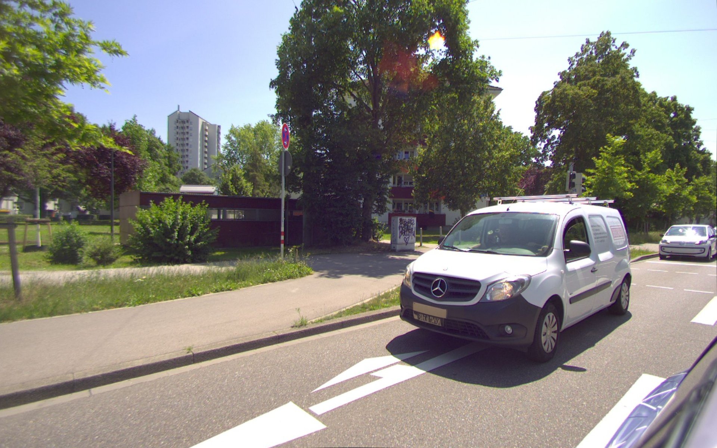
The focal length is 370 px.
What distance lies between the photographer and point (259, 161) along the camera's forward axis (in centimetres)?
5425

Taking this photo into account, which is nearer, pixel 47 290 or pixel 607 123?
pixel 47 290

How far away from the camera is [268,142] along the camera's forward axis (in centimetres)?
6426

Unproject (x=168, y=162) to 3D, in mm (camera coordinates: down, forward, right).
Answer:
(-10578, 71865, -35815)

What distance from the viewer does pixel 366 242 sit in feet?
56.0

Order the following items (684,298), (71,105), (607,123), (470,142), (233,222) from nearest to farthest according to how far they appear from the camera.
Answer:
1. (71,105)
2. (684,298)
3. (233,222)
4. (470,142)
5. (607,123)

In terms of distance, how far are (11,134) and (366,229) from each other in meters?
16.9

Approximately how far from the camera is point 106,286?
19.9 ft

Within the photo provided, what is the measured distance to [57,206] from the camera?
72354 mm

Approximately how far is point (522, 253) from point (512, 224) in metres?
1.60

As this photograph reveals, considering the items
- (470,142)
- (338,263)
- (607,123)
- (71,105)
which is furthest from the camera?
(607,123)

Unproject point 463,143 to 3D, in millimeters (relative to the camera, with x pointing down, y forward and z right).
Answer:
(-5021, 25210, 7455)

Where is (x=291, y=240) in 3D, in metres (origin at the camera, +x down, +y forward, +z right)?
(1.00, 18.12, -3.07)

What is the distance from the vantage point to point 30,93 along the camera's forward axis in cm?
507

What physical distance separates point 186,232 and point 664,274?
1351 centimetres

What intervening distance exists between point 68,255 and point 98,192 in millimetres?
13398

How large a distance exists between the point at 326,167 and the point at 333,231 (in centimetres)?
271

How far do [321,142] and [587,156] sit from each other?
27.3m

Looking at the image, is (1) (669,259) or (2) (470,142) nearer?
(1) (669,259)

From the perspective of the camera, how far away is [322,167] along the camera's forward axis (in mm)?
15676

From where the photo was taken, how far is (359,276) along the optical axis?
8.69 m

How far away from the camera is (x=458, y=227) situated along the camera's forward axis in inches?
218

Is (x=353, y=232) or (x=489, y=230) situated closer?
(x=489, y=230)
